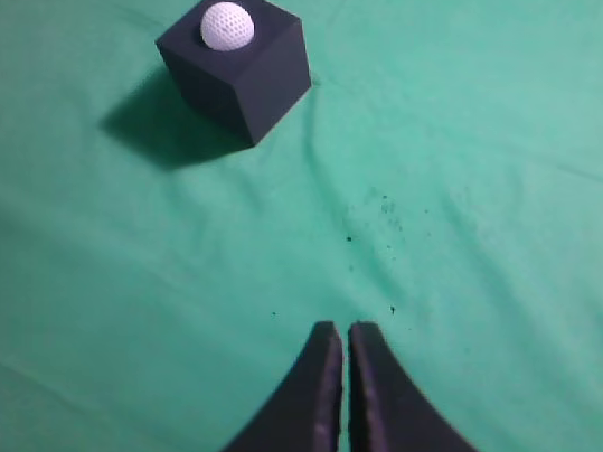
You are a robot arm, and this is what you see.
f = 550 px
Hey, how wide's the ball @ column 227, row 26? 3.9 cm
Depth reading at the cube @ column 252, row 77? 41.7 cm
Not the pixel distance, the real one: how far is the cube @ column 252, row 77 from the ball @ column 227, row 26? 4.1 cm
